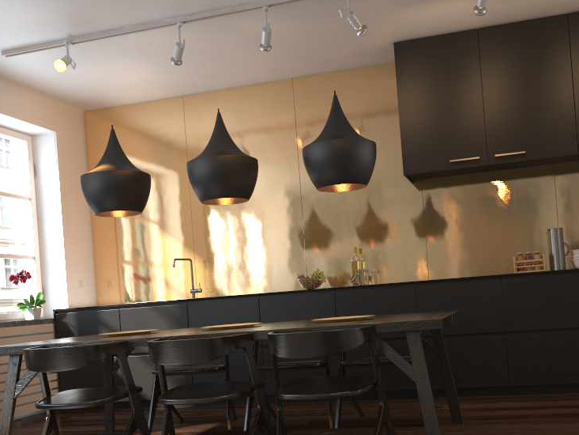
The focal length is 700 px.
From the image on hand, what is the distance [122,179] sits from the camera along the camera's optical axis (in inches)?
163

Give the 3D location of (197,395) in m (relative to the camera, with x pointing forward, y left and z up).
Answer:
(3.31, 0.44, -0.85)

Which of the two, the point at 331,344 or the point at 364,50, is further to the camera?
the point at 364,50

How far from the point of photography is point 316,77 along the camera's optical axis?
6330mm

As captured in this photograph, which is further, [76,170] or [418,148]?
[76,170]

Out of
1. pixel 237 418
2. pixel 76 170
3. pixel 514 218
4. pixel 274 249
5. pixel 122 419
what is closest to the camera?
pixel 237 418

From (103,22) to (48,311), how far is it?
2761 mm

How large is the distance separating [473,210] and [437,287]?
975 mm

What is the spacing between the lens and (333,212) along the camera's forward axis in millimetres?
6168

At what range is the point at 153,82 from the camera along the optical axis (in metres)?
6.30

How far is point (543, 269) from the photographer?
5.40 metres

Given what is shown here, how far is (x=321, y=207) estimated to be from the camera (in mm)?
6204

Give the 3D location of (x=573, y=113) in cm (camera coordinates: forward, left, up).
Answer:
(518, -210, 77)

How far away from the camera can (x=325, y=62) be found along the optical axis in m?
6.05

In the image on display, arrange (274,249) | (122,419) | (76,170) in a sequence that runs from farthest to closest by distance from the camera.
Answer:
(76,170)
(274,249)
(122,419)

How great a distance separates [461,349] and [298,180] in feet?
7.08

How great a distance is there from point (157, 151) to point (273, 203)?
1268 millimetres

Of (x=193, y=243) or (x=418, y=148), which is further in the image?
(x=193, y=243)

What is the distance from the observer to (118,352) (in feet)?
11.5

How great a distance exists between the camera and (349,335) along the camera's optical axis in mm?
2992

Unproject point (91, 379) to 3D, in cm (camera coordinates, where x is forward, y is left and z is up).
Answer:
(597, 170, -138)

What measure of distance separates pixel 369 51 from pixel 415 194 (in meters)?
1.22

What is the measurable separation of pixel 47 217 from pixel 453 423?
4191 mm
